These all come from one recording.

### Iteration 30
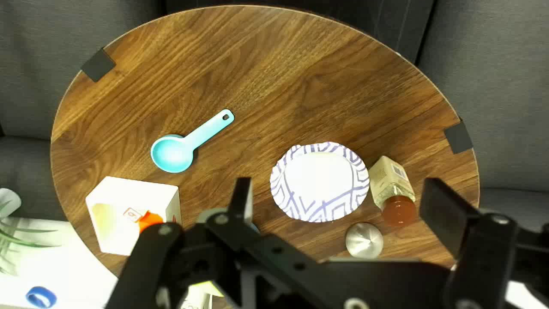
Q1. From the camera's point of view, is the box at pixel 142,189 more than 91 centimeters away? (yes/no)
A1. No


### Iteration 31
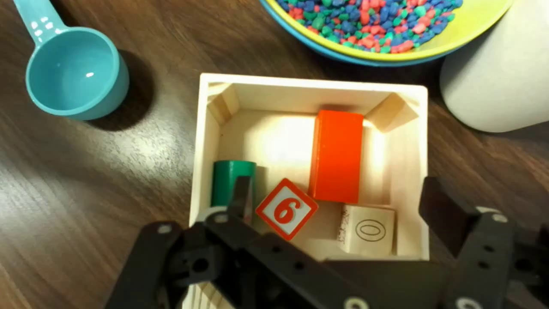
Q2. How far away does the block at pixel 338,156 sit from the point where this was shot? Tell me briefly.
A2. About 20.7 centimeters.

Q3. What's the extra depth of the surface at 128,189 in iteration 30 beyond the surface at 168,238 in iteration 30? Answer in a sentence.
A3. That's about 44.6 centimeters.

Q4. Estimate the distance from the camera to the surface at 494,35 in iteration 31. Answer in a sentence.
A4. Its depth is about 18.3 centimeters.

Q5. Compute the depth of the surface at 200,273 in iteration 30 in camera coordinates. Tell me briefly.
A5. About 11.5 centimeters.

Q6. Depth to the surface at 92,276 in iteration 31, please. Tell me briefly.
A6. Depth: 22.2 centimeters.

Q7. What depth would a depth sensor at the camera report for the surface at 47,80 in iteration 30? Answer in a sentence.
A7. That's 121.2 centimeters.

